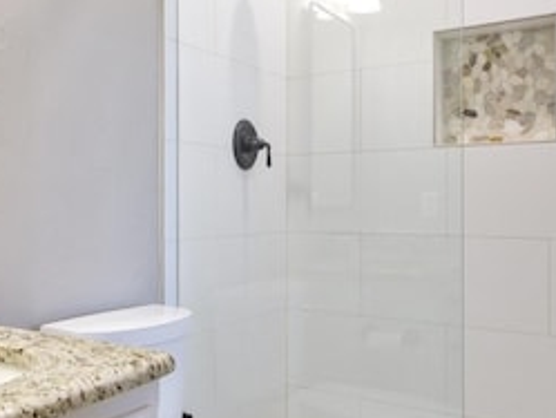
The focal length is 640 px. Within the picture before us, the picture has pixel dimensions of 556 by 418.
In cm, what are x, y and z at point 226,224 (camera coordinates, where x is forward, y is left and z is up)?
(220, 18, -5)

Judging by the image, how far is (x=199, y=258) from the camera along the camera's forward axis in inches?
81.8

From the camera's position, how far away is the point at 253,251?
230 centimetres

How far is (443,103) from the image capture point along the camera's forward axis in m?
2.37

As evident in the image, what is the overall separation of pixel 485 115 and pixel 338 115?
0.53m

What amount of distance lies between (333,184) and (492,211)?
552mm

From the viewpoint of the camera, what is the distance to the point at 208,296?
211 centimetres

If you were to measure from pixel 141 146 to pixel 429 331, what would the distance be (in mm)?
1048

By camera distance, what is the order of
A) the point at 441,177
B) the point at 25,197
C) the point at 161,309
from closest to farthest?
the point at 25,197 → the point at 161,309 → the point at 441,177

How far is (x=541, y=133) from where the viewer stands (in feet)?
7.89

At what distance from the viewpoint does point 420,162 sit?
7.12 feet

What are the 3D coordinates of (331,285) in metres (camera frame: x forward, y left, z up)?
(2.31, -0.17, -0.26)

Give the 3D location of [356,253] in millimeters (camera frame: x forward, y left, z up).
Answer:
(2242, -241, -148)

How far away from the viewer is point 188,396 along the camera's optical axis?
6.38 ft

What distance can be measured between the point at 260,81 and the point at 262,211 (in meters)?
0.47

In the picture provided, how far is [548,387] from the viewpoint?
235cm

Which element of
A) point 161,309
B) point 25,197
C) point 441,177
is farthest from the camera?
point 441,177

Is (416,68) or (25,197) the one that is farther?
(416,68)

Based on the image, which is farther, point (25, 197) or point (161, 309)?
point (161, 309)

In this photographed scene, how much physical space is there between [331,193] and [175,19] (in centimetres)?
81

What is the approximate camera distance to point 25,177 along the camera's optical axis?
141cm

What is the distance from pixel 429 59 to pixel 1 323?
165 centimetres

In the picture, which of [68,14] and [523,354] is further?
[523,354]
